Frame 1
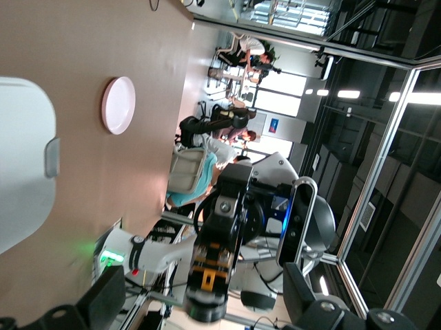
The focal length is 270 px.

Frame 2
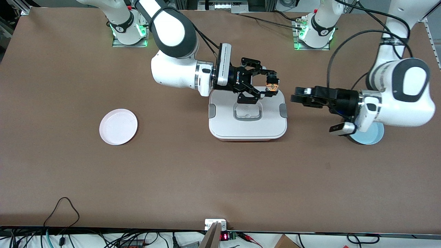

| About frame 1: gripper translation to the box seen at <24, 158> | 26.1 centimetres left, 5.8 centimetres up and 20.2 centimetres forward |
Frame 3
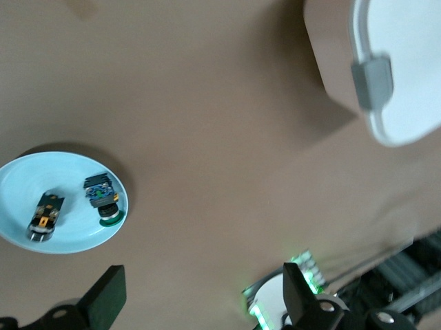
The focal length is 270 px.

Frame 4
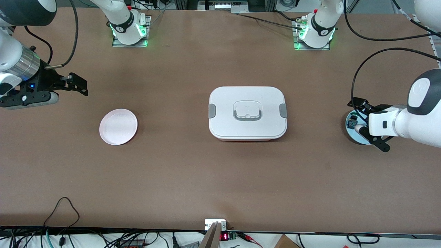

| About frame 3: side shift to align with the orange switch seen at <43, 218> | 24.7 centimetres left |
